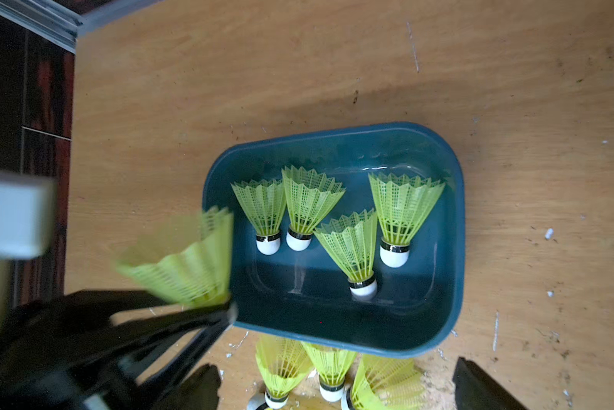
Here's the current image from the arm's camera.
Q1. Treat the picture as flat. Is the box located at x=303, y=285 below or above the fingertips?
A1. above

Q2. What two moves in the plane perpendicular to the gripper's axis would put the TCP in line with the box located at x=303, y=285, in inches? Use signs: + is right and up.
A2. [-1.1, -3.6]

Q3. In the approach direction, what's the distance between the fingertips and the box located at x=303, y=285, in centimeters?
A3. 17.0

